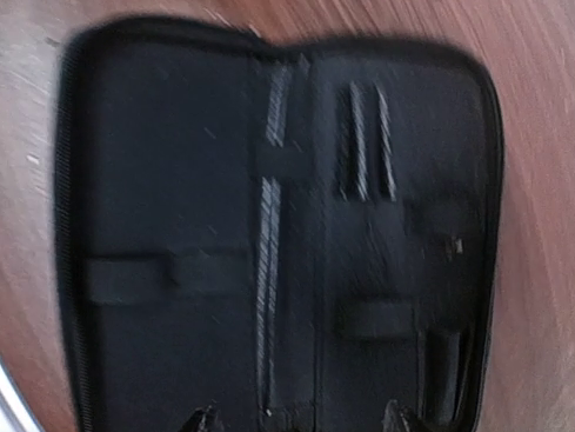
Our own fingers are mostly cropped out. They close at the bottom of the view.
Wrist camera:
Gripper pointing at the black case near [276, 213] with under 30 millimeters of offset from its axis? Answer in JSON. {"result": true}
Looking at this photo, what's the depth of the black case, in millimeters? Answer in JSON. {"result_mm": 184}
